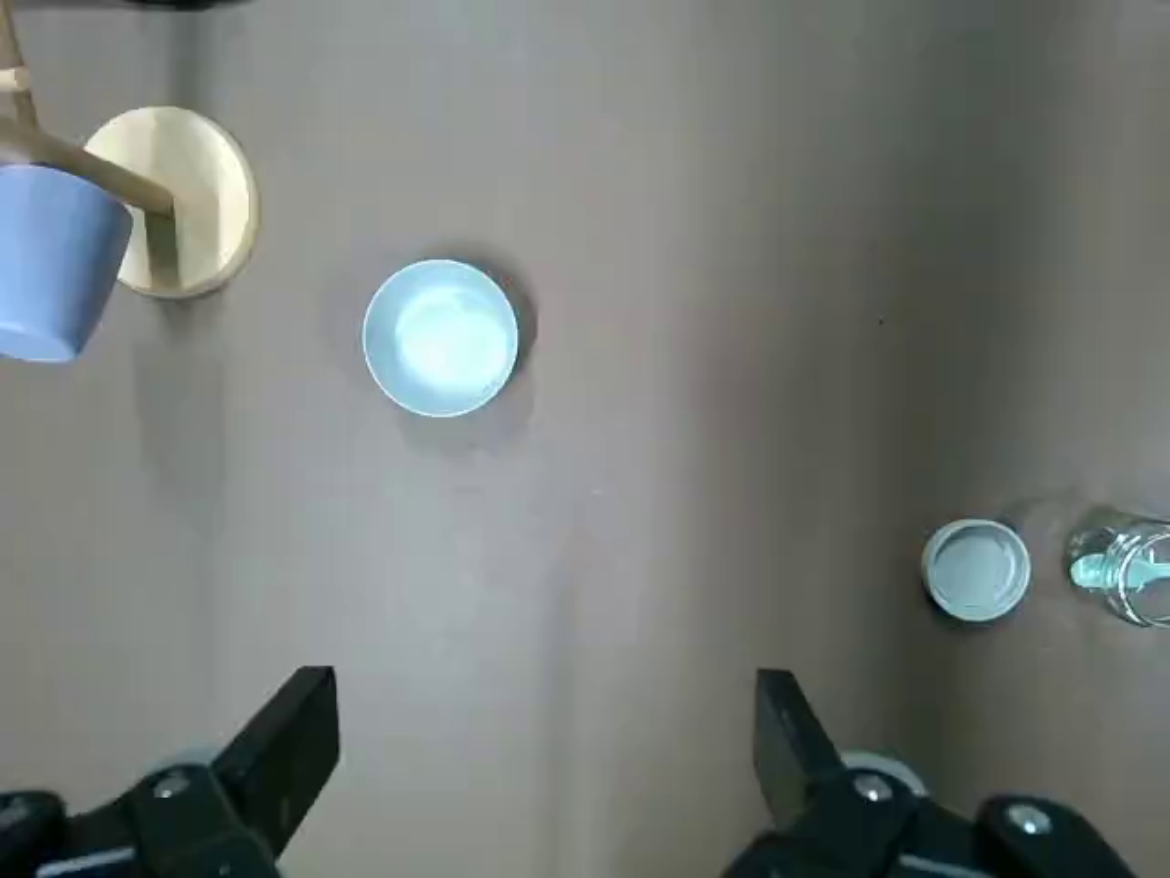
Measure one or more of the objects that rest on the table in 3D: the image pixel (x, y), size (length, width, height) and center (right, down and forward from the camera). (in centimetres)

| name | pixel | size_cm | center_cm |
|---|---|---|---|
| light blue bowl | [441, 339] | [12.0, 12.0, 2.4] | [-11.5, -8.1, 57.8] |

